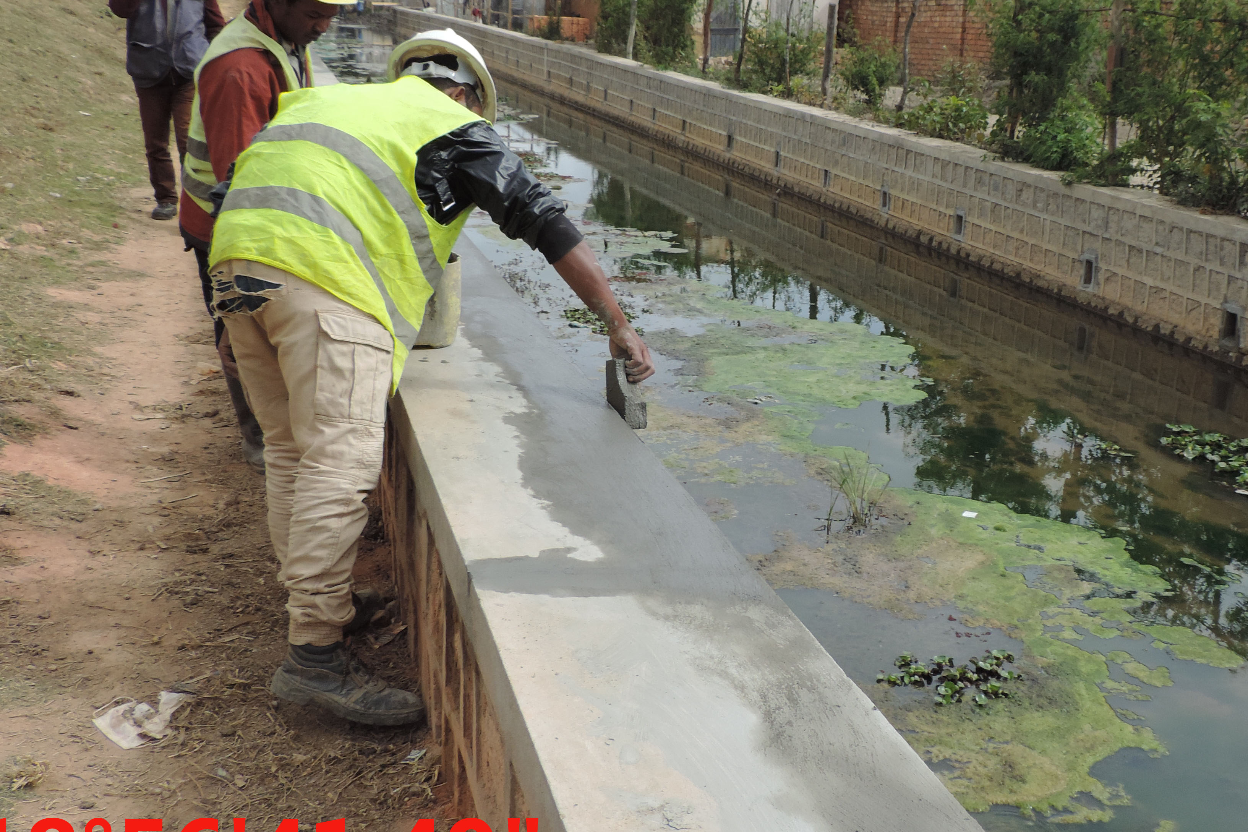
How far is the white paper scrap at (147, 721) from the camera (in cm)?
288.5
